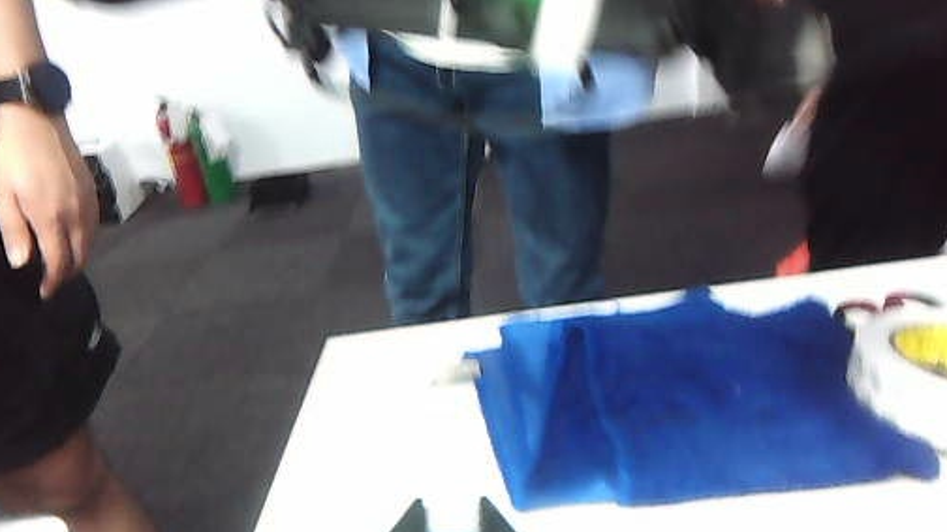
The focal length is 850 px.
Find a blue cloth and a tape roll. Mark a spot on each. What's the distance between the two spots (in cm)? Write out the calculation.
Blue cloth: pixel (684, 401), depth ≈ 45.9 cm
Tape roll: pixel (932, 346), depth ≈ 45.8 cm
Difference across the image ≈ 13.5 cm
Depth difference = 45.9 - 45.8 = 0.1 cm
Distance = sqrt(difference across the image^2 + depth difference^2) = sqrt(13.5^2 + 0.1^2) = 13.5 cm
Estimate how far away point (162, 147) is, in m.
3.222
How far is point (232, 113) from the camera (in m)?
3.162
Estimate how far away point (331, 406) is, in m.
0.562
